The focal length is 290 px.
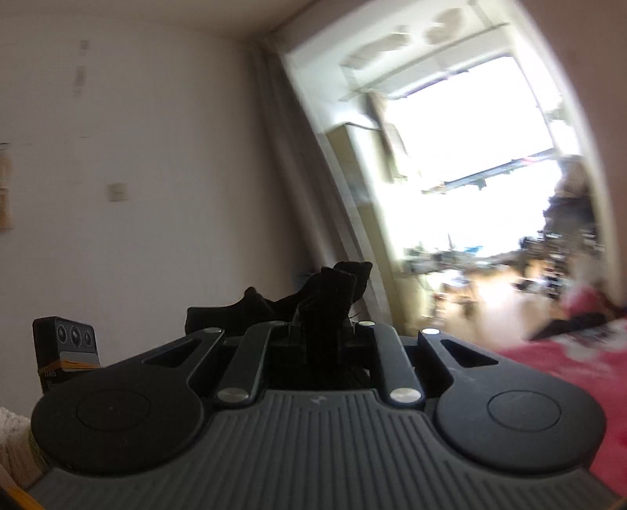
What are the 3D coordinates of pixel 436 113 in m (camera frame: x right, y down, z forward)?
(1.322, -1.488, 2.935)

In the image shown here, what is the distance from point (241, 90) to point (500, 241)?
284.2 cm

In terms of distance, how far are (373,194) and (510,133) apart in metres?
1.819

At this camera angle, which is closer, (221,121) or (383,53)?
(221,121)

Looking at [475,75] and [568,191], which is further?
[475,75]

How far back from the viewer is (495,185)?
2670 millimetres

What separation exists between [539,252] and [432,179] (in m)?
1.552

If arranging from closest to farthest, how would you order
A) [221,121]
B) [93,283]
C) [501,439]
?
[501,439]
[93,283]
[221,121]

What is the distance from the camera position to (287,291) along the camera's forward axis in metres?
1.918

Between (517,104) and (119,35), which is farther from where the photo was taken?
(517,104)

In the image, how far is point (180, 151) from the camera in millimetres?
1444

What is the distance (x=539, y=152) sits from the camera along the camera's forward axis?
2.363m

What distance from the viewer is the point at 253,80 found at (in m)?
2.025

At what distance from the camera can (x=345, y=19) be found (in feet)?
5.680

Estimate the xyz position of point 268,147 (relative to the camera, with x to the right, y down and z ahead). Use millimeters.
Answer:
(-373, -695, 2012)

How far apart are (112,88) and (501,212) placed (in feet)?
11.272

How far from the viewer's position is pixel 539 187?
7.750ft

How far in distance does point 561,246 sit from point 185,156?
2.541m

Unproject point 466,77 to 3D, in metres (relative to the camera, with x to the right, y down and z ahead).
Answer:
(1.646, -1.890, 2.629)

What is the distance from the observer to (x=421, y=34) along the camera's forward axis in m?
2.208

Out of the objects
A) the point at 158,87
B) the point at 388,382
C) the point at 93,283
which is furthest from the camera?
the point at 158,87

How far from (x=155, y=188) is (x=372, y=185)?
5.362 feet

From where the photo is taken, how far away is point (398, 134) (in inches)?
114.79
